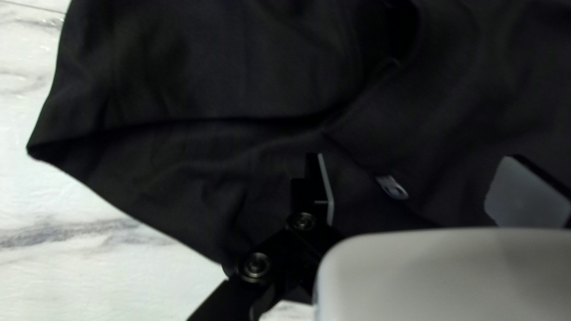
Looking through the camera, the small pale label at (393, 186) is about 184 millimetres away.
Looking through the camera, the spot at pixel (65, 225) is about 216 millimetres away.
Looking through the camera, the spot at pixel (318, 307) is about 66 millimetres away.
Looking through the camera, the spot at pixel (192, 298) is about 247 millimetres away.
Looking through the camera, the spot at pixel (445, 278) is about 66 millimetres away.
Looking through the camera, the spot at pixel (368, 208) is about 210 millimetres away.
